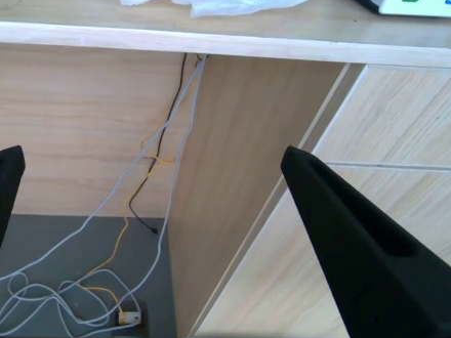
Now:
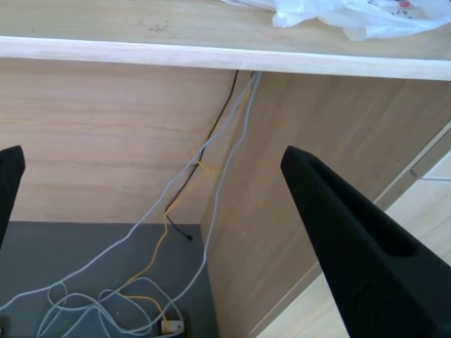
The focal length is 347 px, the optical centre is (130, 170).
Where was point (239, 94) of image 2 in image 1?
[188, 80]
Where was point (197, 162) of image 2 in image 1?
[155, 154]
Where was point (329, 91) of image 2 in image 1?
[251, 77]
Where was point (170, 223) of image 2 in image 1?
[134, 217]
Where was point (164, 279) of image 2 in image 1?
[125, 271]
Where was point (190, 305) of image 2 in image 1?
[148, 297]
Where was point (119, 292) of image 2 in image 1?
[79, 283]
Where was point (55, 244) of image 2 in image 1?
[20, 235]
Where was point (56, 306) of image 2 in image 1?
[15, 296]
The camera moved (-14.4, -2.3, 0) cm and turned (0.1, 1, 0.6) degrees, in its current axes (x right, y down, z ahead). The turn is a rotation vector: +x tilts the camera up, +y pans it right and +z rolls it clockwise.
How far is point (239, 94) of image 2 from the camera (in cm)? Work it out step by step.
Same point in image 1: (188, 80)
Lens distortion: small
Corrected for the turn = (188, 80) rotated by (-0.1, -1, -0.6) degrees = (181, 80)
Shift in x = 181 - 239 = -58 px
Pixels from centre = 181 - 130 = 51 px
Depth = (focal length · move right - pixels from centre · move ahead) / shift = (347 · (-14.4) - 51 · 0) / (-58) = (-4996.8 - 0) / (-58) = -4996.8 / (-58) = 86.2 cm
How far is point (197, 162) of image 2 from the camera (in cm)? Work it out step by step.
Same point in image 1: (155, 154)
Lens distortion: small
Corrected for the turn = (155, 154) rotated by (-0.1, -1, -0.6) degrees = (149, 154)
Shift in x = 149 - 197 = -48 px
Pixels from centre = 149 - 130 = 19 px
Depth = (focal length · move right - pixels from centre · move ahead) / shift = (347 · (-14.4) - 19 · 0) / (-48) = (-4996.8 - 0) / (-48) = -4996.8 / (-48) = 104.1 cm
